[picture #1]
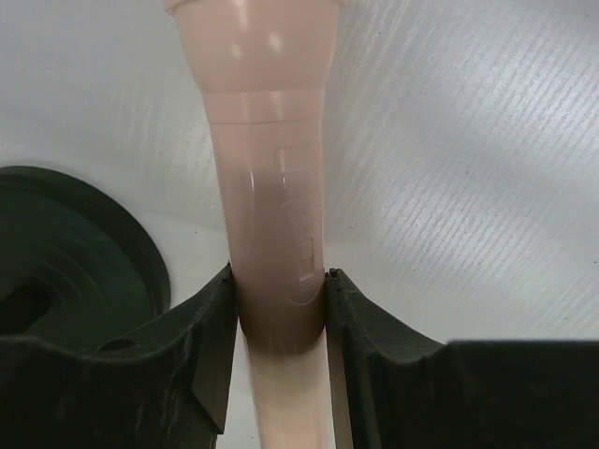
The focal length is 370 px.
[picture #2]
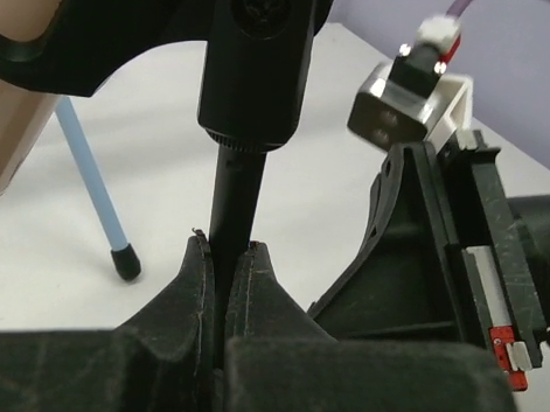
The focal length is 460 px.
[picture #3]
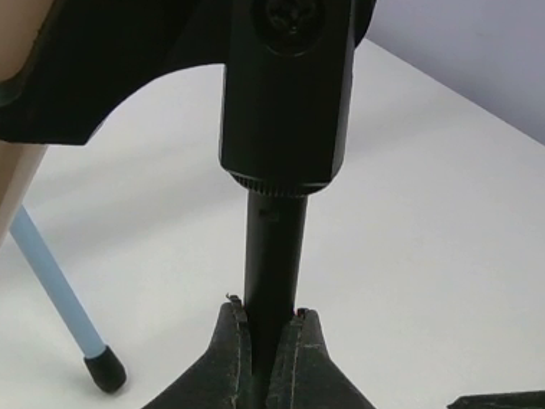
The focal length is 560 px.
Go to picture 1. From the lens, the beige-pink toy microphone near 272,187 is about 10.6 centimetres away.
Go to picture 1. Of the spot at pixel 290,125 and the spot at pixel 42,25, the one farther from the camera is the spot at pixel 42,25.
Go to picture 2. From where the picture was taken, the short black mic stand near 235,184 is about 11.0 centimetres away.
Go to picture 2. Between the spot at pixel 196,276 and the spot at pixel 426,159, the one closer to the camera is the spot at pixel 196,276.
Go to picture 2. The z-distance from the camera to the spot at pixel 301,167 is 52.4 centimetres.
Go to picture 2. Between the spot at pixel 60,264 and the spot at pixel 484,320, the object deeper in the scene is the spot at pixel 60,264.
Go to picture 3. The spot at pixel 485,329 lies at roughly 43.1 centimetres from the camera.
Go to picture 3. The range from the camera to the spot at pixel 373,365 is 39.1 centimetres.
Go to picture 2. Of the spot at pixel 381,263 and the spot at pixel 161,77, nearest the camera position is the spot at pixel 381,263.
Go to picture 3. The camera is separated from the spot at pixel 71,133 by 10.4 centimetres.
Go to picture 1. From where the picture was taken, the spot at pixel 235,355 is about 20.6 centimetres away.
